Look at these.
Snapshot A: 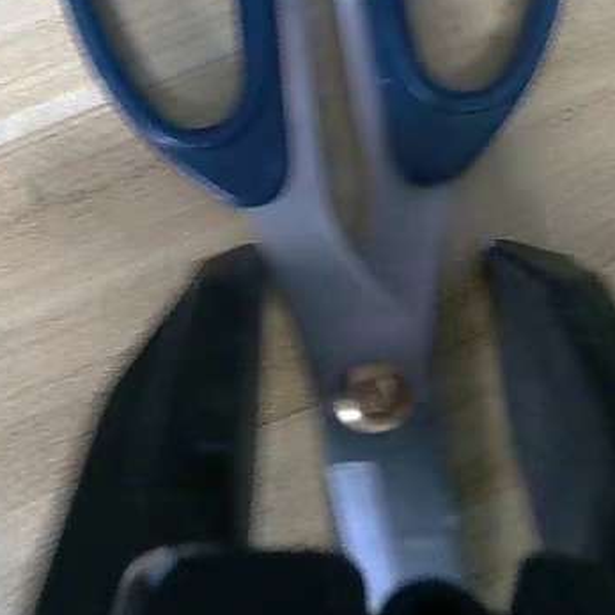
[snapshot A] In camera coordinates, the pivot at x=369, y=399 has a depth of 99 mm.
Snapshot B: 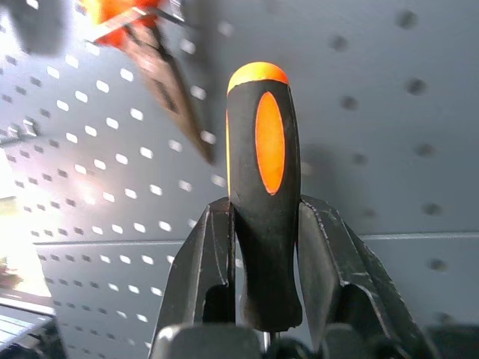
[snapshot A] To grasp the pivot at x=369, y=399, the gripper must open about 11 mm.
